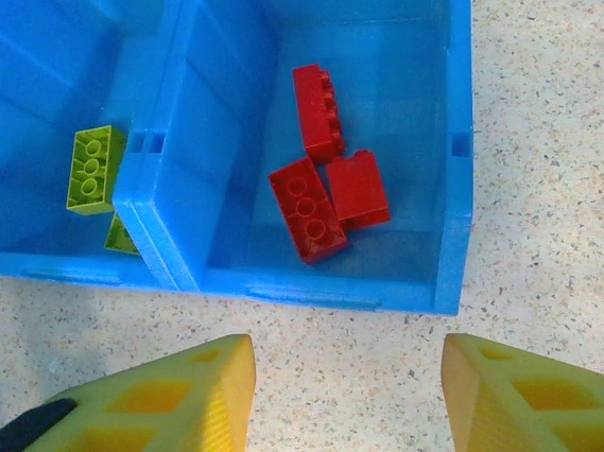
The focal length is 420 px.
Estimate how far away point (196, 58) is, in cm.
22.2
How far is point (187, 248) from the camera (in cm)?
21.8
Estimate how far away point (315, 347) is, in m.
0.27
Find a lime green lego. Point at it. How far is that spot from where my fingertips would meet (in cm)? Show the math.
Where the fingertips would meet: pixel (347, 356), depth: about 9.3 cm
Lime green lego: pixel (98, 146), depth: about 32.2 cm
Ahead = object depth - fingertip depth = 32.2 - 9.3 = 22.9 cm
Right of the fingertips: about -19.1 cm
Down from the fingertips: about -7.7 cm
Distance = sqrt(ahead^2 + right^2 + down^2) = sqrt(22.9^2 + (-19.1)^2 + (-7.7)^2) = 30.8 cm
